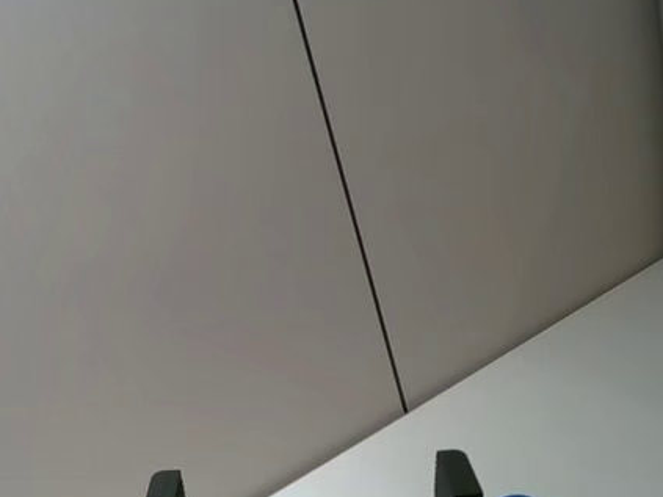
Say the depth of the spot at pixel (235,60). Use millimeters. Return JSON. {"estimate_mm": 488}
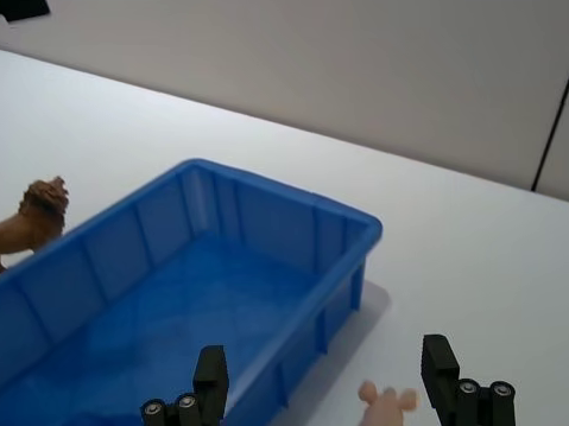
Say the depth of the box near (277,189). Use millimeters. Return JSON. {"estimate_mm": 353}
